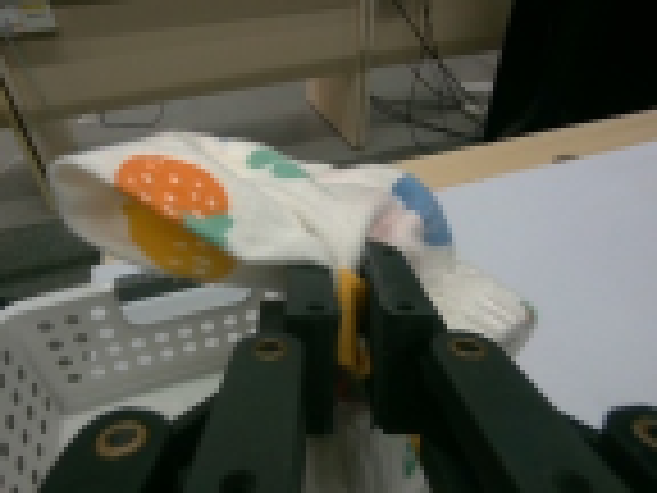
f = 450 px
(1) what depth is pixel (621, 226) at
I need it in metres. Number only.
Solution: 0.44
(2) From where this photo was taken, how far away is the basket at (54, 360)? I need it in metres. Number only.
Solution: 0.26
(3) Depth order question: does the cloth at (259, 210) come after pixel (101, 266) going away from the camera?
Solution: No.
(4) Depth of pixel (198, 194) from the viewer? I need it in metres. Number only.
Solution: 0.10
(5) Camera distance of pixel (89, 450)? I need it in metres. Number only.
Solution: 0.05
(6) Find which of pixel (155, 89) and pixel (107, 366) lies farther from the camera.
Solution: pixel (155, 89)
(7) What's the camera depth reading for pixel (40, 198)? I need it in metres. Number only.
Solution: 1.70
